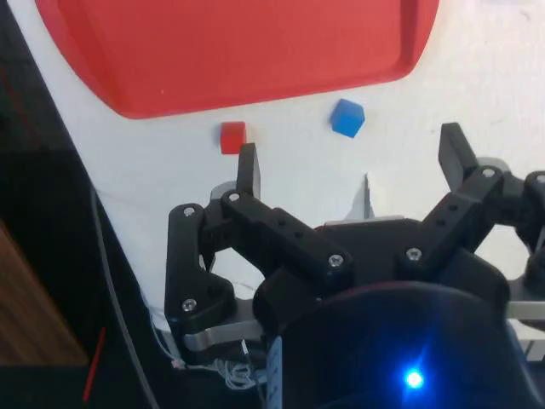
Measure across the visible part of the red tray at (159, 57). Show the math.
Physical span: about 37.5 cm
Edges: (65, 58), (418, 58)
Span in the image = 418 - 65 = 353 px
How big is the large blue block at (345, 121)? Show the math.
Physical span: about 3.9 cm
Edges: (340, 133), (355, 103)
Span in the image = sqrt((355 - 340)^2 + (133 - 103)^2) = 34 px
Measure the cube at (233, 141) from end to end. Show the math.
Physical span: about 3.9 cm
Edges: (233, 122), (233, 153)
Span in the image = 153 - 122 = 31 px
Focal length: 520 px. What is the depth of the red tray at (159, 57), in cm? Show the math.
Depth = focal length * physical span / span in the image = 520 * 37.5 / 353 = 55.2 cm
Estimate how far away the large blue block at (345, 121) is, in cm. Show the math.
Depth = focal length * physical span / span in the image = 520 * 3.9 / 34 = 59.6 cm
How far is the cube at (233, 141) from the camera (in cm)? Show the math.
Depth = focal length * physical span / span in the image = 520 * 3.9 / 31 = 65.4 cm
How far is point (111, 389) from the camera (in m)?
1.163
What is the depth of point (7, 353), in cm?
116.3
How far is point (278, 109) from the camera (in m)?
0.629
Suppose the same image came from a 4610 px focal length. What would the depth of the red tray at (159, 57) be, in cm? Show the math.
Depth = focal length * physical span / span in the image = 4610 * 37.5 / 353 = 489.7 cm
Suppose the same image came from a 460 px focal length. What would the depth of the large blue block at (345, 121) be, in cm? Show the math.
Depth = focal length * physical span / span in the image = 460 * 3.9 / 34 = 52.8 cm
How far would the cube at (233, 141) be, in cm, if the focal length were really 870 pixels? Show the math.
Depth = focal length * physical span / span in the image = 870 * 3.9 / 31 = 109.5 cm
